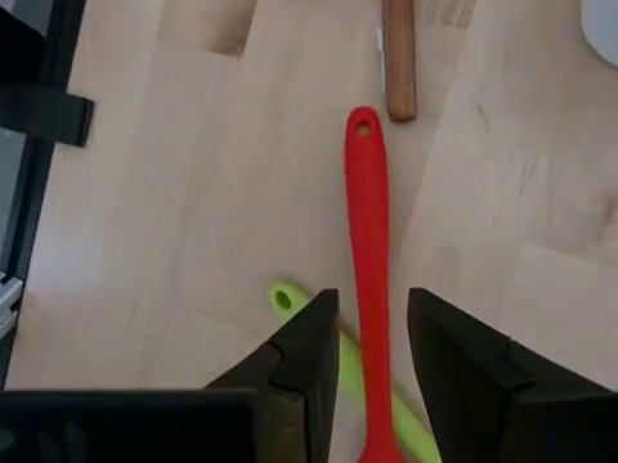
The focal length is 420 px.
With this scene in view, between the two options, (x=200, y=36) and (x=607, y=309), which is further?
(x=200, y=36)

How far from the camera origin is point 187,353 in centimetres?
20.7

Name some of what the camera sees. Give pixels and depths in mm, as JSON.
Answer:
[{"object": "red spatula", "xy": [366, 220], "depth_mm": 172}, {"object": "green spoon", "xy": [287, 302], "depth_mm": 187}]

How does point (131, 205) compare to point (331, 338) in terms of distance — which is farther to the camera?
point (131, 205)

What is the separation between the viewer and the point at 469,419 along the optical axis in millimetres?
68

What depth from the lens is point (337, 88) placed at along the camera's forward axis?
18.3 cm

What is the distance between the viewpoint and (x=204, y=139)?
0.660ft

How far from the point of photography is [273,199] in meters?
0.192

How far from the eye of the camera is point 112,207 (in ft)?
0.709

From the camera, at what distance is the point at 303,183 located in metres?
0.188

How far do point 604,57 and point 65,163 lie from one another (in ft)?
0.827

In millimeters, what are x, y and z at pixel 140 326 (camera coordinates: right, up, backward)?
(-84, -48, -213)

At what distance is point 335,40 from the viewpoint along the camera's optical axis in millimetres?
183

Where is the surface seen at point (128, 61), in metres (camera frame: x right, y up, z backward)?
(-0.089, 0.084, -0.211)

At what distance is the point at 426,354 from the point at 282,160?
0.406 ft

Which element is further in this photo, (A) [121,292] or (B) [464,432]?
(A) [121,292]

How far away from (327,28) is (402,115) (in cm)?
5.3

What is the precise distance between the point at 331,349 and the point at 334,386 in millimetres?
13
